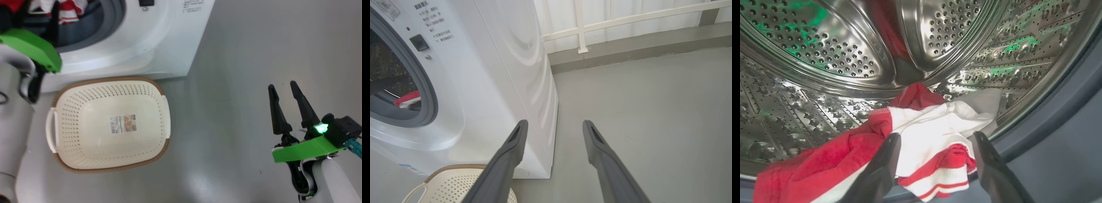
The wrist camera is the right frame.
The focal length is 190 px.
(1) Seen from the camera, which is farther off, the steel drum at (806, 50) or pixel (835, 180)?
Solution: The steel drum at (806, 50).
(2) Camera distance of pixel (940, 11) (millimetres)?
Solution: About 343mm.
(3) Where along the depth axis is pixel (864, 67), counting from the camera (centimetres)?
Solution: About 38.2cm.
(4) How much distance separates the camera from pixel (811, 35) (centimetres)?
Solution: About 33.8cm.
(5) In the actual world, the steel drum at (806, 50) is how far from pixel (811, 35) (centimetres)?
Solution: About 3.0cm.
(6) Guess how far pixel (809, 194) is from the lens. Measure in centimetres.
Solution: About 12.8cm.
